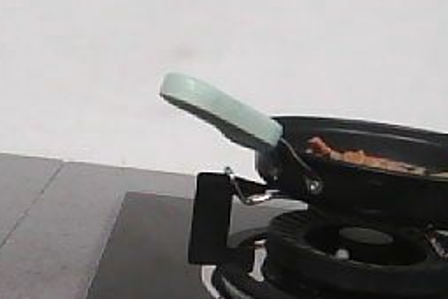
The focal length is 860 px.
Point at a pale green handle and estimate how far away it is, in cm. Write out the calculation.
Position in the image: (222, 111)
Edges: (161, 80), (276, 142)
Size in the image = √((276 − 161)² + (142 − 80)²) = 131 px
Physical size ≈ 6.1 cm
Depth = focal length × physical size / size in the image = 860 × 6.1 / 131 = 40.0 cm
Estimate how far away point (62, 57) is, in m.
0.710
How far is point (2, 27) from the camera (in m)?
0.702
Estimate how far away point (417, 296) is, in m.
0.435
